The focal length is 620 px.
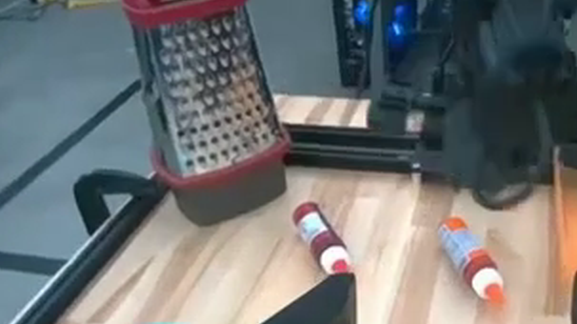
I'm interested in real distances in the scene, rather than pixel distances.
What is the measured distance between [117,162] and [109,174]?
77.36 inches

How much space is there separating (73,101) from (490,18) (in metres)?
3.14

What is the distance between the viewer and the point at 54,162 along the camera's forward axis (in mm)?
2791

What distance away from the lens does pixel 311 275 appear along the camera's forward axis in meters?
0.66

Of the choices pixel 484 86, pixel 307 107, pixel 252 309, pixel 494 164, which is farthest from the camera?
pixel 307 107

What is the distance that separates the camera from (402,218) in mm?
721

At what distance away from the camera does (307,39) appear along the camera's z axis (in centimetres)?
340.6

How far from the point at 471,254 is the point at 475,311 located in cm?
5.7

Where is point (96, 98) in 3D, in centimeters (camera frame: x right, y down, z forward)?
(-91.3, -30.8, 328.5)

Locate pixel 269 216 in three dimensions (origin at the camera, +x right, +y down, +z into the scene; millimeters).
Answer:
(-19, 66, 763)

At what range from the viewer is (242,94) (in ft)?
2.32

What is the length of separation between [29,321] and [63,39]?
367.8cm

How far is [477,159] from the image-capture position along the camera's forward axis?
0.39 meters

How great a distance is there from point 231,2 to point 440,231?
1.060ft

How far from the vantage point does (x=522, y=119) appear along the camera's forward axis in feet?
1.11

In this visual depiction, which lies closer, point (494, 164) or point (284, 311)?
point (284, 311)

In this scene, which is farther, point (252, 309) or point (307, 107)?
point (307, 107)

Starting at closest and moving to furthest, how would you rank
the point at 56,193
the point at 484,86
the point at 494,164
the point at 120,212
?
the point at 484,86 < the point at 494,164 < the point at 120,212 < the point at 56,193

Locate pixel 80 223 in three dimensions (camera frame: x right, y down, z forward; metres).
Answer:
(-0.717, 0.224, 2.374)

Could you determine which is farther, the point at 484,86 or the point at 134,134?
the point at 134,134

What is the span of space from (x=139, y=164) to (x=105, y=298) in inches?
80.28

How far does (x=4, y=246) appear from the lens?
2.32 meters

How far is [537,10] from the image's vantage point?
13.16 inches
